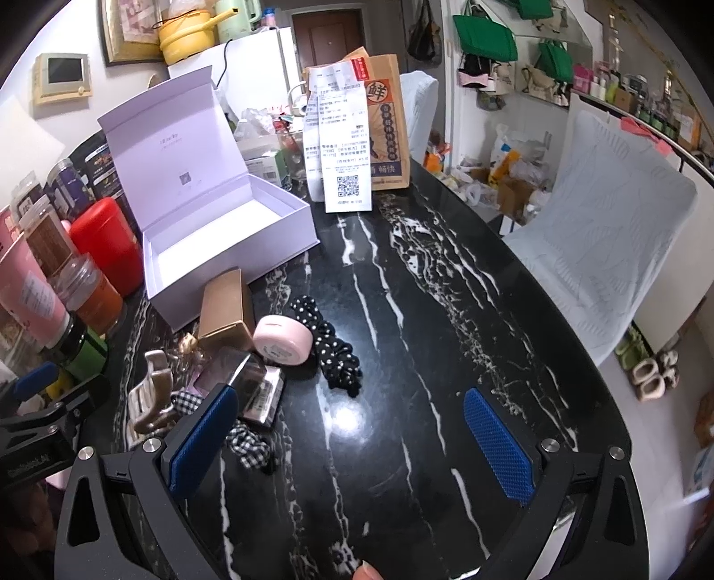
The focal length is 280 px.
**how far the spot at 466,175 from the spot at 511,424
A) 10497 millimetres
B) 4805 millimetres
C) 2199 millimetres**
C)

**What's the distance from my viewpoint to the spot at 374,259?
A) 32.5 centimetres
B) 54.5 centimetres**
A)

